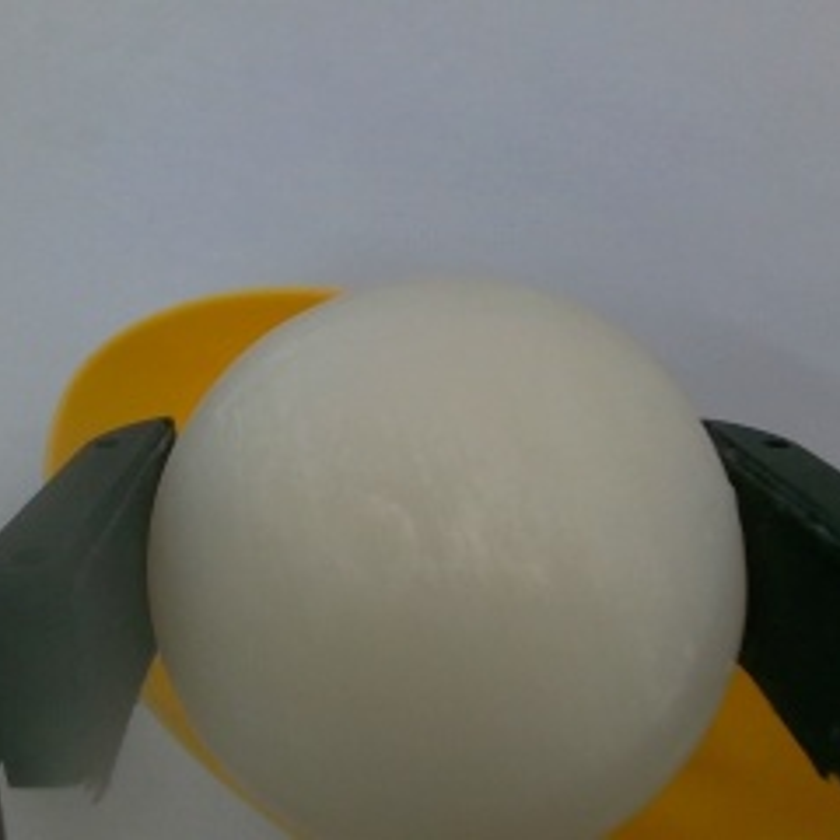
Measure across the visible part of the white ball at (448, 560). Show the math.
Physical size ≈ 6.2 cm
Edge pixels: (152, 560), (740, 560)
Size in pixels = 740 - 152 = 588 px
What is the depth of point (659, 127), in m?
0.19
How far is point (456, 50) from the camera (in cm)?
20.9
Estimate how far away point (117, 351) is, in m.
0.13
